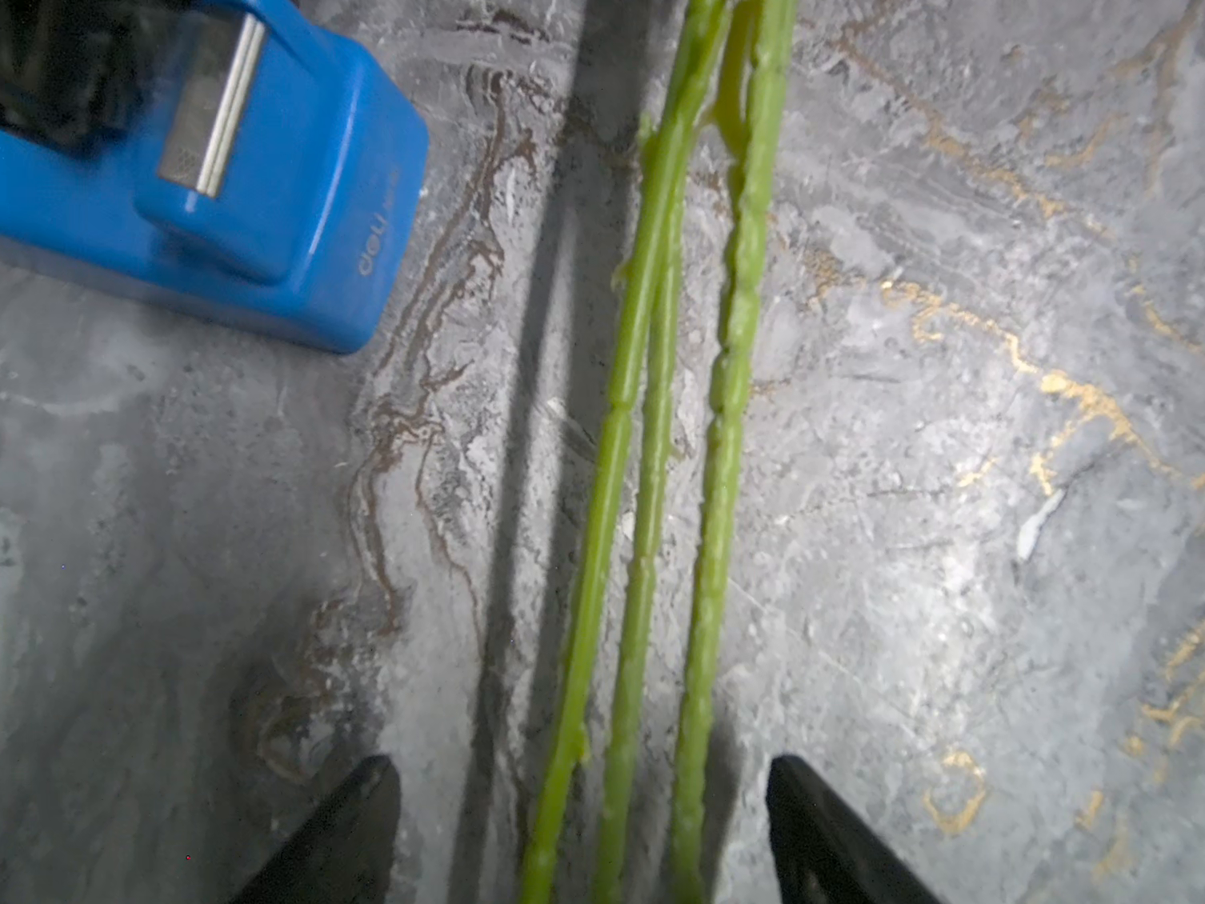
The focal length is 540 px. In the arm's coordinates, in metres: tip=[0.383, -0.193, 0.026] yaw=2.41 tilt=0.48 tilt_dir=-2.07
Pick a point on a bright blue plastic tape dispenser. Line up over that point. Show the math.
Bright blue plastic tape dispenser: at (240, 214)
Going straight down, the gripper lands at: (597, 722)
Gap right in the picture ≈ -0.048 m
Gap up in the picture ≈ 0.083 m
Picture right, in the arm's axes = (cos(yaw), sin(yaw)) = (cos(2.41), sin(2.41)) = (-0.744, 0.668)
Picture up, in the arm's axes = (-sin(yaw), cos(yaw)) = (-0.668, -0.744)
Move = gap right × picture right + gap up × picture up = -0.048 × (-0.744, 0.668) + 0.083 × (-0.668, -0.744) = (-0.020, -0.094) m
Target = tip + move = (0.383, -0.193) + (-0.020, -0.094) = (0.363, -0.287) m
Length of the move = √((-0.020)² + (-0.094)²) = 0.096 m
Lined up to begin with (within 0.02 m)? 0.096 ≥ 0.02, so no
